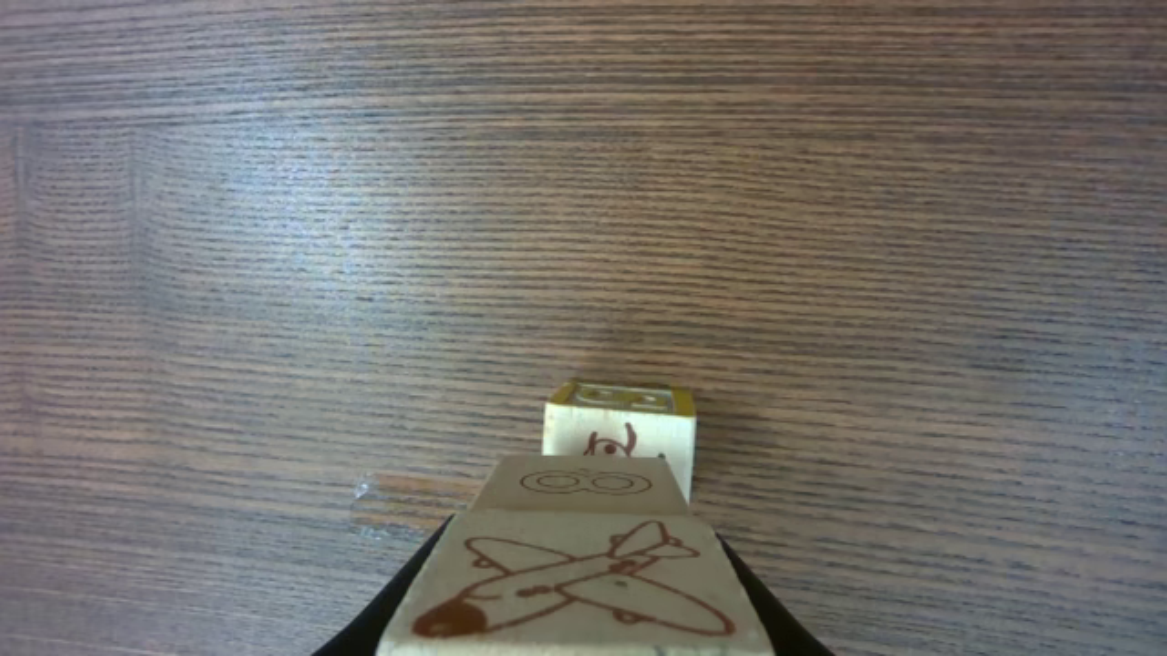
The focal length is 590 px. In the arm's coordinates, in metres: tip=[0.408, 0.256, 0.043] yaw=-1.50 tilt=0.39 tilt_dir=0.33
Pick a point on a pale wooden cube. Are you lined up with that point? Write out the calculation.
Pale wooden cube: at (606, 420)
Going straight down, the gripper lands at: (601, 455)
Error right in the picture ~ 0.003 m
Error up in the picture ~ 0.015 m
Picture right, in the arm's axes = (cos(yaw), sin(yaw)) = (cos(-1.50), sin(-1.50)) = (0.071, -0.997)
Picture up, in the arm's axes = (-sin(yaw), cos(yaw)) = (0.997, 0.071)
Move = error right * picture right + error up * picture up = 0.003 * (0.071, -0.997) + 0.015 * (0.997, 0.071) = (0.015, -0.002) m
New position = tip + move = (0.408, 0.256) + (0.015, -0.002) = (0.423, 0.254) m
Distance to move = sqrt(0.015**2 + (-0.002)**2) = 0.015 m
Lined up (within 0.02 m)? 0.015 < 0.02, so yes
